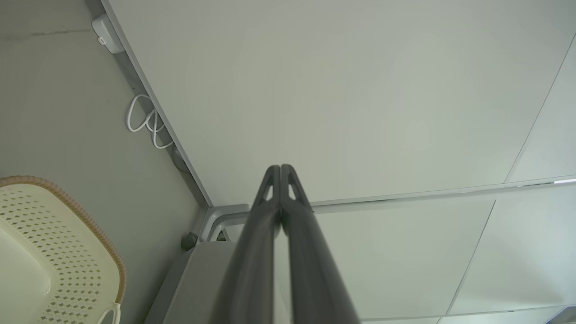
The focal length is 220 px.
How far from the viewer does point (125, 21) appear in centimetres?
55.6

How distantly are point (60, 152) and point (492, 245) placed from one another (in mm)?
1572

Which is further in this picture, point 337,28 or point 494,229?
point 494,229

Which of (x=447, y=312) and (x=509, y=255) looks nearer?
(x=509, y=255)

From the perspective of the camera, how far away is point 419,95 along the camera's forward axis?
0.64 m

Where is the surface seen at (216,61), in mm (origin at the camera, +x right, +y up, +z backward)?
(-200, 264, -609)

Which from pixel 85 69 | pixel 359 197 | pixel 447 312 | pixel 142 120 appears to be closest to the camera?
pixel 85 69

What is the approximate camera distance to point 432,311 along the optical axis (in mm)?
1337

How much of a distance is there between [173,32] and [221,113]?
0.25 metres

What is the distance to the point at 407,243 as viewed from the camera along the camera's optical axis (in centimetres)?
100.9

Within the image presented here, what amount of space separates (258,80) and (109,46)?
1.422 feet

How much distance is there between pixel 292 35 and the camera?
0.56 metres

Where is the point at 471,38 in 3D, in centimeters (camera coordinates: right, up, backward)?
(47.7, 30.6, -54.6)

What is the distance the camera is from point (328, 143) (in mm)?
748

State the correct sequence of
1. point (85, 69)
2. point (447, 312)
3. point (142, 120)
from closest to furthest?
1. point (85, 69)
2. point (142, 120)
3. point (447, 312)

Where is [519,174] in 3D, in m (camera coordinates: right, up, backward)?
(0.847, -0.068, -0.763)

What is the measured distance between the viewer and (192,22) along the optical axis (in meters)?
0.56

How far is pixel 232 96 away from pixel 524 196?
1.13 m

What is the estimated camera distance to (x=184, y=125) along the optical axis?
0.73 metres

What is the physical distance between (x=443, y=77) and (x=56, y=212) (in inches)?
35.90

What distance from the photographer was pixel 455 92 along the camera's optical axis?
2.055ft

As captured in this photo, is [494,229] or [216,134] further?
[494,229]

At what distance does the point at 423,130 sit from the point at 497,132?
9.58 inches
